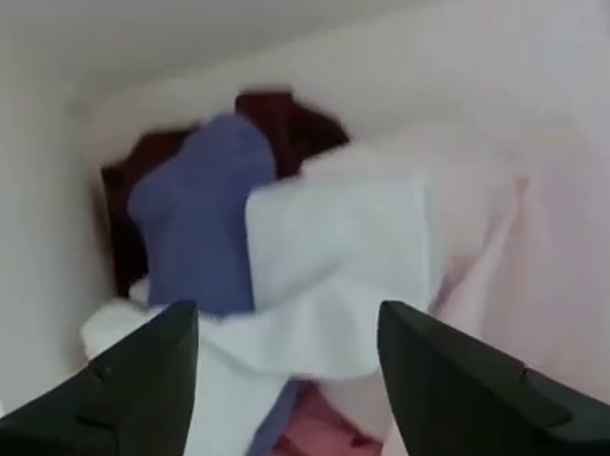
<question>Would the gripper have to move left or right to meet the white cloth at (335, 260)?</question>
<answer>right</answer>
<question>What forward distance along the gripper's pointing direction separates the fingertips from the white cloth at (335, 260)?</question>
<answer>9.8cm</answer>
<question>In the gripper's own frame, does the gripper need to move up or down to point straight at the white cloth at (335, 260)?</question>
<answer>down</answer>
